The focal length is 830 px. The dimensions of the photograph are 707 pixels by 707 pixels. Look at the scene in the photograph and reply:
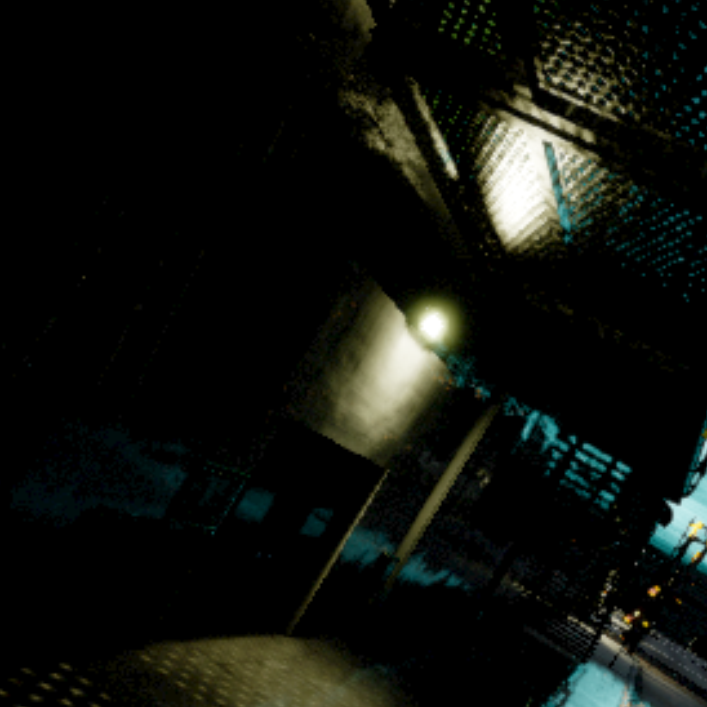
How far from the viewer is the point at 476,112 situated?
245 inches

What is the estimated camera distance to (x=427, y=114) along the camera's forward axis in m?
6.65

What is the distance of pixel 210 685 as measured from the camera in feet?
23.9

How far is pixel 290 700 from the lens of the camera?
7904mm

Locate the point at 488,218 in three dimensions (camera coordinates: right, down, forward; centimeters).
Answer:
(136, -124, 810)

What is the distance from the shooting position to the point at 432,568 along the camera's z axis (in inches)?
554

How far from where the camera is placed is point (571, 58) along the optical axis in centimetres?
481

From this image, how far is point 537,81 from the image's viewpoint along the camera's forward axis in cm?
518

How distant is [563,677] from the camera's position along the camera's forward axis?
19.3 m

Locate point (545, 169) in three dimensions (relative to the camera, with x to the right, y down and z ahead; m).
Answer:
(1.38, -1.24, 5.88)

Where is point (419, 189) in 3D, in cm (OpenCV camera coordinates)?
(65, -139, 764)

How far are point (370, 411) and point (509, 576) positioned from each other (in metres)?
12.4

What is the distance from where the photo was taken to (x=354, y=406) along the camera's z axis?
8.56 m
